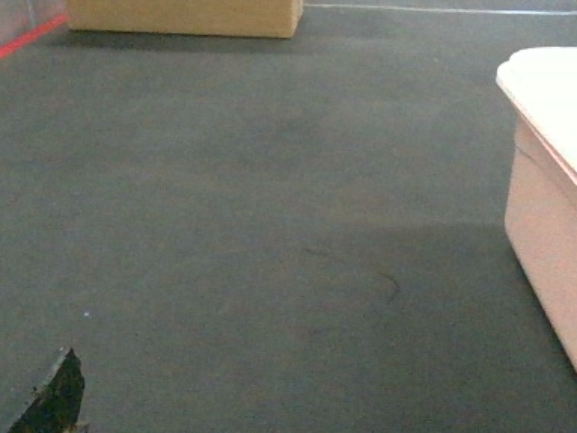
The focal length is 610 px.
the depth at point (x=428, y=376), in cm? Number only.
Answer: 40.2
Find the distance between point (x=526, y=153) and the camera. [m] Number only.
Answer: 0.459
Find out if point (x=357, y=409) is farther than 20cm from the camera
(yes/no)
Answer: Yes.
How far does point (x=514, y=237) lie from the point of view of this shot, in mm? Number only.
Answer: 512
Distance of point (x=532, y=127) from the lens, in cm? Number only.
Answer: 42.9
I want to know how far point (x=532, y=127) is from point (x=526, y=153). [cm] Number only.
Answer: 3.5
